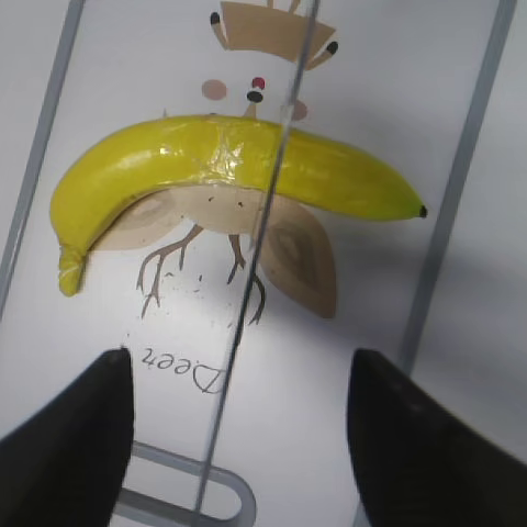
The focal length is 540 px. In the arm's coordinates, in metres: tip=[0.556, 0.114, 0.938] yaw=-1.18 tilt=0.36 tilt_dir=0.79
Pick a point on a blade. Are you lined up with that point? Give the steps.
Blade: at (295, 85)
Spot straight below the gripper: (279, 301)
Error right in the picture ≈ 0.007 m
Error up in the picture ≈ 0.114 m
Picture right, in the arm's axes = (cos(yaw), sin(yaw)) = (cos(-1.18), sin(-1.18)) = (0.381, -0.925)
Picture up, in the arm's axes = (-sin(yaw), cos(yaw)) = (0.925, 0.381)
Move = error right * picture right + error up * picture up = 0.007 * (0.381, -0.925) + 0.114 * (0.925, 0.381) = (0.108, 0.037) m
Goal = tip + move = (0.556, 0.114) + (0.108, 0.037) = (0.664, 0.151) m
Length of the move = sqrt(0.108^2 + 0.037^2) = 0.114 m
Lined up (within 0.02 m)? 0.114 >= 0.02, so no
